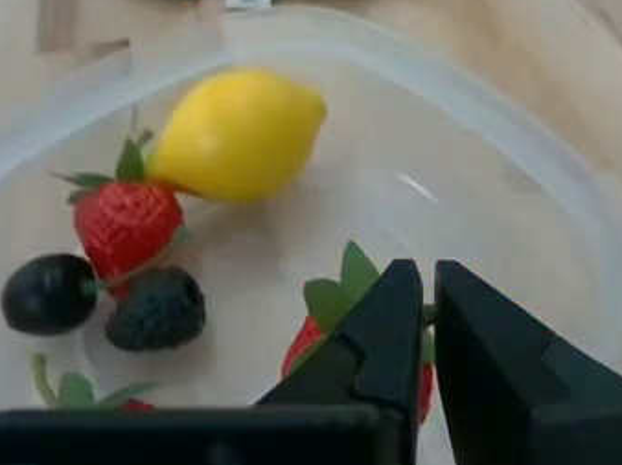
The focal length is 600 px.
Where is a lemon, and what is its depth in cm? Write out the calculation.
Location: (230, 151)
Opposite edges: (176, 110), (303, 162)
Size in pixels = √((303 − 176)² + (162 − 110)²) = 137 px
Real size ≈ 4.9 cm
Depth = focal length × real size ÷ size in pixels = 600 × 4.9 ÷ 137 = 21.5 cm
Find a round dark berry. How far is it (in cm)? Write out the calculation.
Location: (46, 296)
Opposite edges: (44, 257), (52, 335)
Size in pixels = √((52 − 44)² + (335 − 257)²) = 78 px
Real size ≈ 2.4 cm
Depth = focal length × real size ÷ size in pixels = 600 × 2.4 ÷ 78 = 18.5 cm
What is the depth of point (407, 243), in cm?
23.5
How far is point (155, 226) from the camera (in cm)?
18.9
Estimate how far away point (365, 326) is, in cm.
7.7
